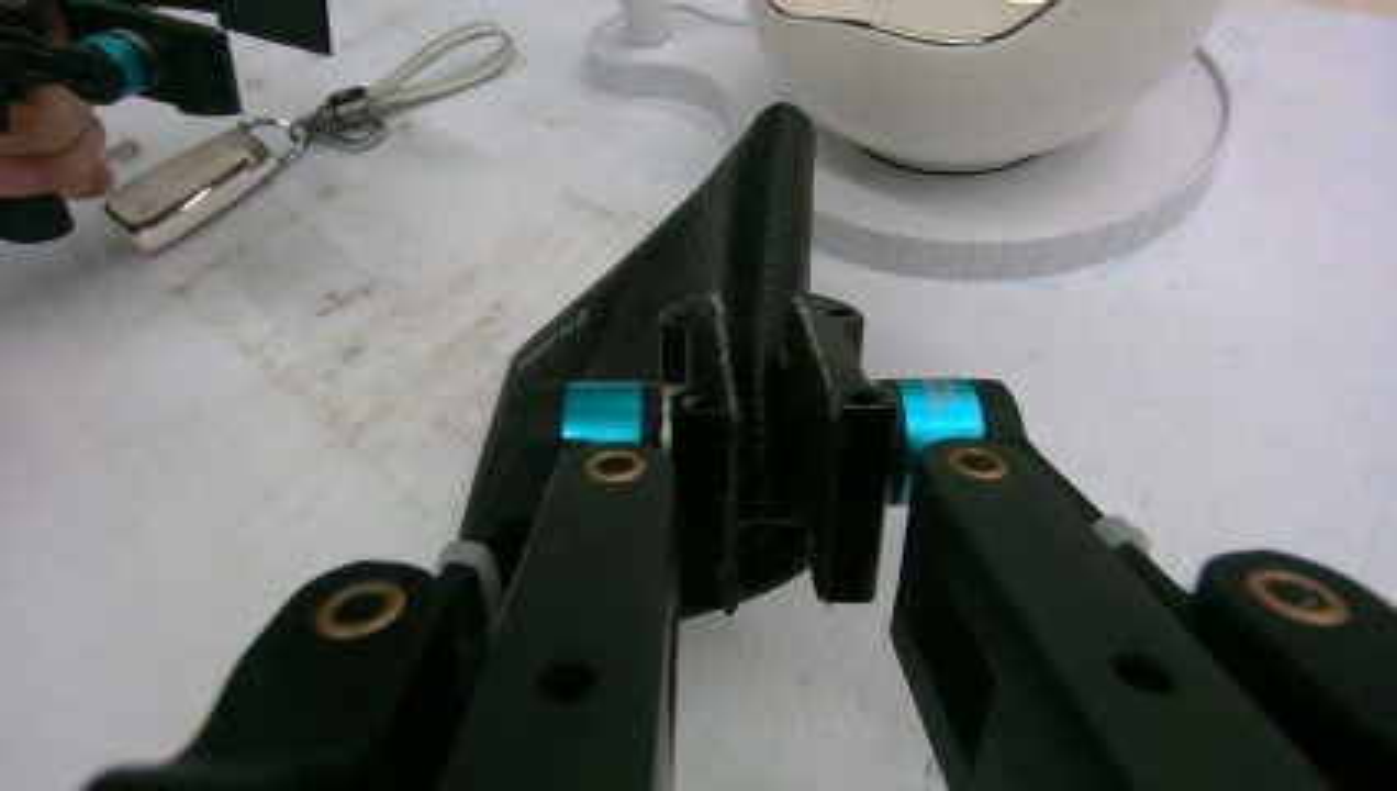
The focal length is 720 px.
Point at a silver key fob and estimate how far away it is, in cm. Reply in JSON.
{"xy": [192, 189], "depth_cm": 29.6}
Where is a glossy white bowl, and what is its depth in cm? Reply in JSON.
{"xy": [957, 84], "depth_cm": 17.8}
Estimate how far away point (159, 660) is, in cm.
17.9
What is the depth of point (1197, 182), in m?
0.214
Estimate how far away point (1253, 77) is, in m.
0.259
